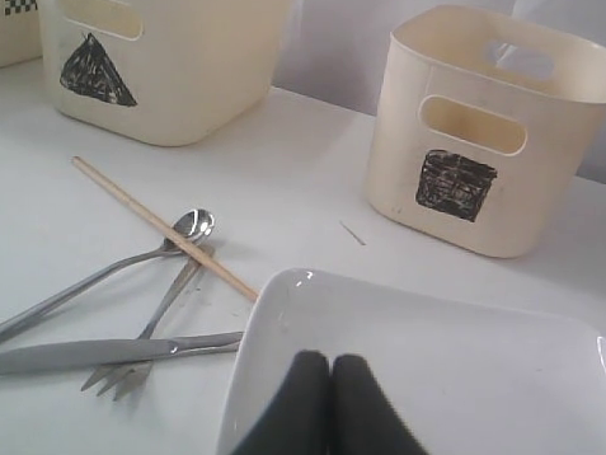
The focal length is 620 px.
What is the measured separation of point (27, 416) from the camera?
0.31 meters

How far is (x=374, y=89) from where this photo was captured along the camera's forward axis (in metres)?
0.79

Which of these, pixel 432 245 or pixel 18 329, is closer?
pixel 18 329

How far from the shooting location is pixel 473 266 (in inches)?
19.18

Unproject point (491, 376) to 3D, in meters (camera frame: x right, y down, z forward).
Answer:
(0.114, 0.091, 0.377)

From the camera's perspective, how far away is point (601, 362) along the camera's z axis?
1.281ft

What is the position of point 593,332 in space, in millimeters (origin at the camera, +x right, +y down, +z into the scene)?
(185, 67, 393)

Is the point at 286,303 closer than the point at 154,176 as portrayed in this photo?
Yes

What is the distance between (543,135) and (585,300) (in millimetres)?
136

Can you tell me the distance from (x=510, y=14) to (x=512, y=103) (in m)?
0.33

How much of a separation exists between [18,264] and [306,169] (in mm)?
265

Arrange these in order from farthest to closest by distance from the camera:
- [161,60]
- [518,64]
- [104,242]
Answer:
[518,64], [161,60], [104,242]

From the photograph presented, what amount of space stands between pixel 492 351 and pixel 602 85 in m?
0.27

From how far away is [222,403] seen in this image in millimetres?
336

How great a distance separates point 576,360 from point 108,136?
423 mm

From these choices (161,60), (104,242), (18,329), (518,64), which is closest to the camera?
(18,329)

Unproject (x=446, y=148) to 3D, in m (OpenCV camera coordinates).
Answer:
(0.106, -0.059, 0.460)

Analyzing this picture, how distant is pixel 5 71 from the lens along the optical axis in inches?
25.00

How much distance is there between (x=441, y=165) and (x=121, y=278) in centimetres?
24.3

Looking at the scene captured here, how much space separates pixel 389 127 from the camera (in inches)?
18.97

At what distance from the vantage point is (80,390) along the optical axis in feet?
1.08

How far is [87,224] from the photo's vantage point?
452mm
